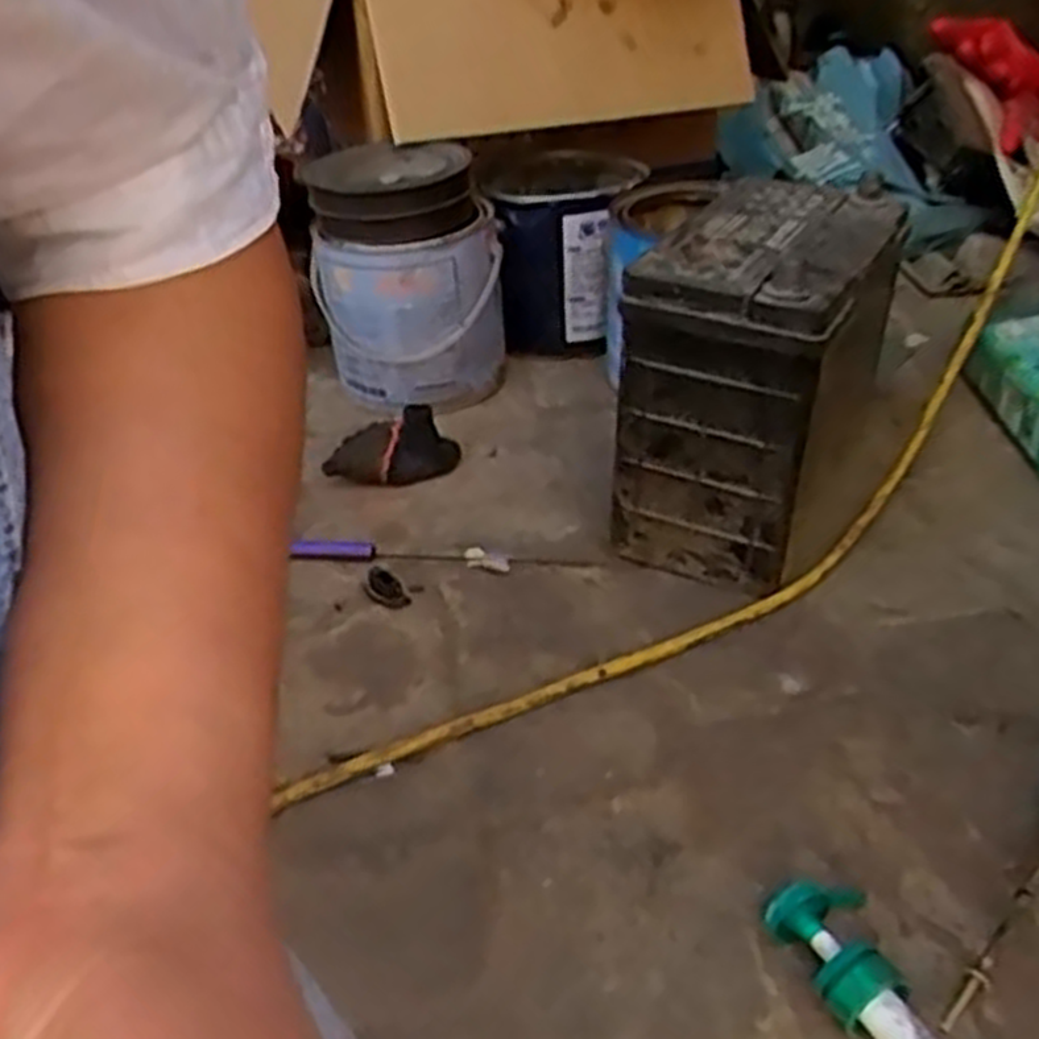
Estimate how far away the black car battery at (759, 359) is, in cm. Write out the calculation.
Opposite edges: (775, 181), (715, 581)
Actual size: about 28.0 cm
Size in pixels = sqrt((775 - 715)^2 + (581 - 181)^2) = 404 px
Focal length: about 1030 px
Distance from the camera = focal length * actual size / size in pixels = 1030 * 28.0 / 404 = 71.4 cm
